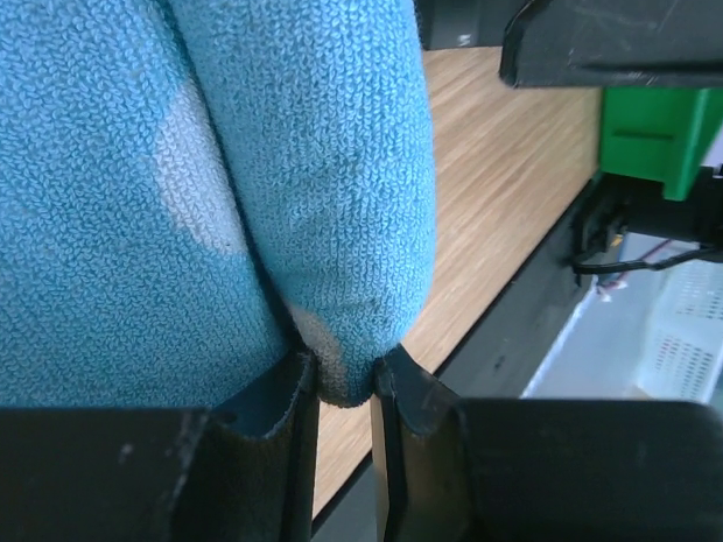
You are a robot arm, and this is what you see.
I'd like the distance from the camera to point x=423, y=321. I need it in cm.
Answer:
22.0 cm.
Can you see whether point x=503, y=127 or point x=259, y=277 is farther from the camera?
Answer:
Point x=503, y=127.
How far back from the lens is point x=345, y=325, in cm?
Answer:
10.7 cm.
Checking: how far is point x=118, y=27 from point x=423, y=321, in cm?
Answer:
17.2 cm.
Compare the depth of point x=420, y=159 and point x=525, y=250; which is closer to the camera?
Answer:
Point x=420, y=159.
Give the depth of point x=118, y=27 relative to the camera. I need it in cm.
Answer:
7.9 cm.
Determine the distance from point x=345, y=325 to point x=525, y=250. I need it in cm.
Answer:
21.8 cm.
